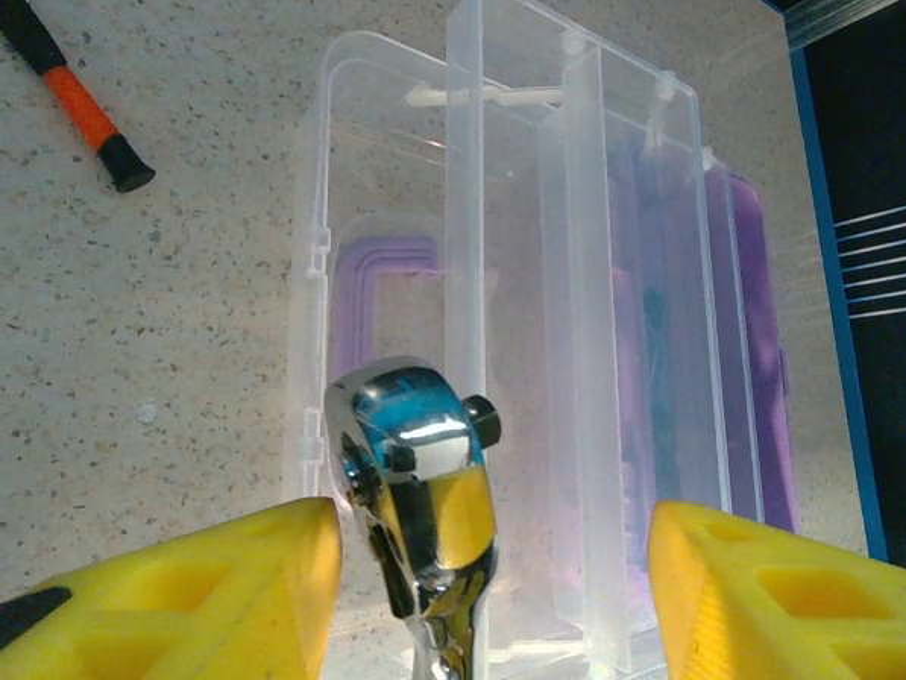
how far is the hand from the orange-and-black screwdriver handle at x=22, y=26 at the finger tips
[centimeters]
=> 25.2 cm.
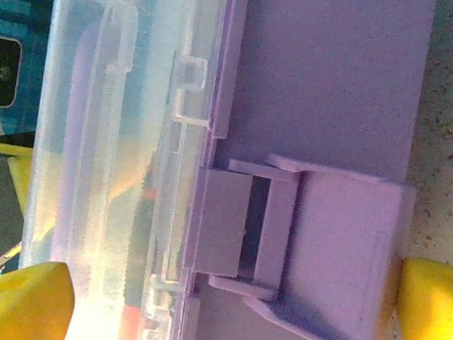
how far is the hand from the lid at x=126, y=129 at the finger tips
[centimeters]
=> 5.0 cm.
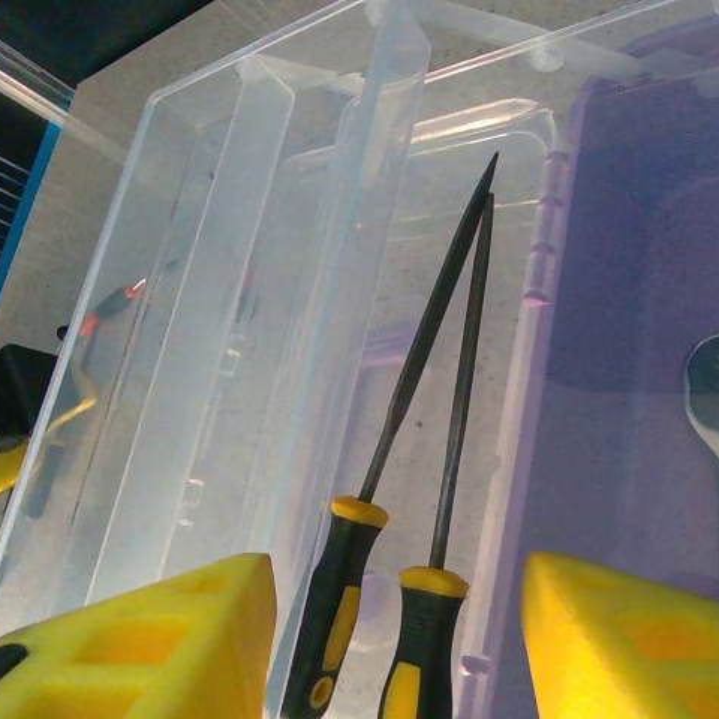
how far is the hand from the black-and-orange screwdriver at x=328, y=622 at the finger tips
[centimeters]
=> 7.2 cm.
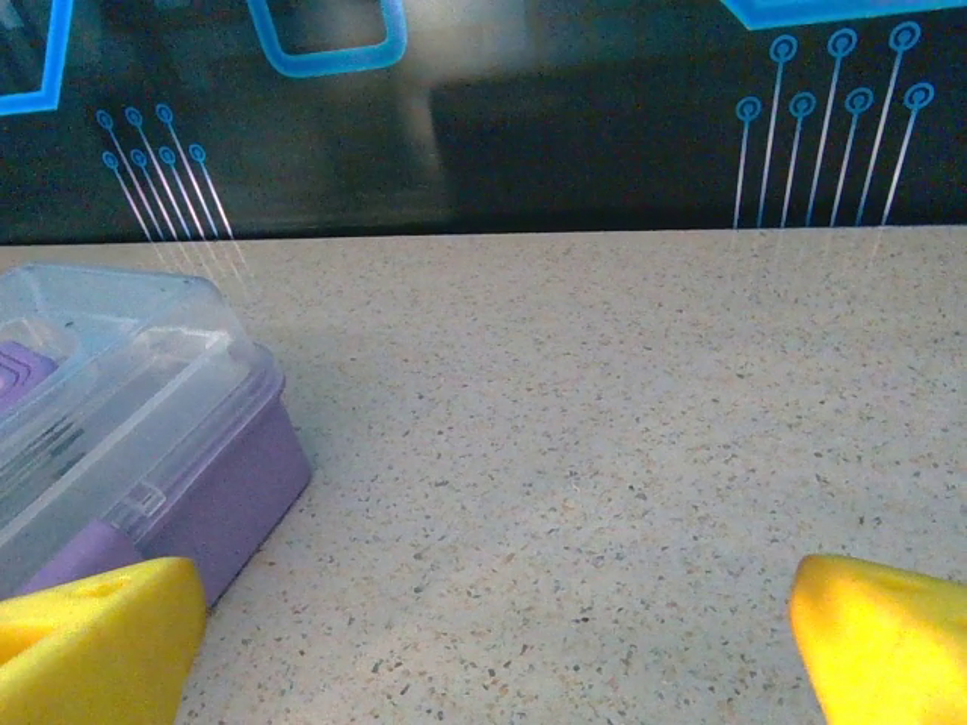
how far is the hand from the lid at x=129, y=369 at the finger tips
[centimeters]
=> 21.1 cm.
